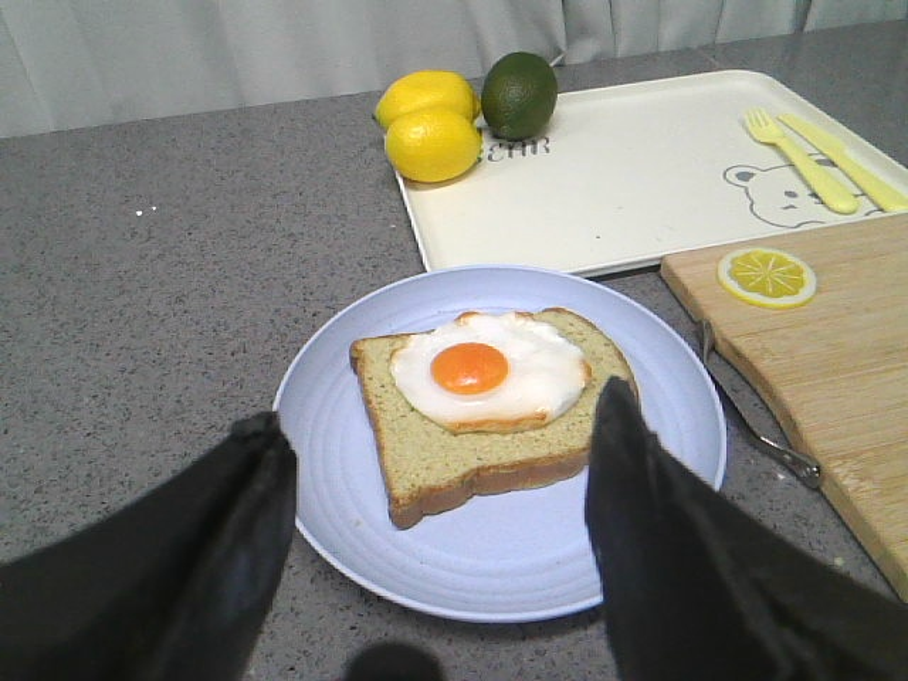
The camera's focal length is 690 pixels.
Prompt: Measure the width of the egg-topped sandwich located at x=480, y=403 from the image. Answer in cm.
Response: 13.8cm

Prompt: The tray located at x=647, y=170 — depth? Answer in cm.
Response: 57.2cm

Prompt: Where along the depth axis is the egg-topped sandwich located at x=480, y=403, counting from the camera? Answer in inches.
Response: 13.6in

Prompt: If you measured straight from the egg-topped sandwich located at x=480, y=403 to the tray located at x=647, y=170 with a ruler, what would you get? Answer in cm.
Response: 31.3cm

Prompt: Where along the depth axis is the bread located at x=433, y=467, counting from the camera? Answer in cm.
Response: 32.9cm

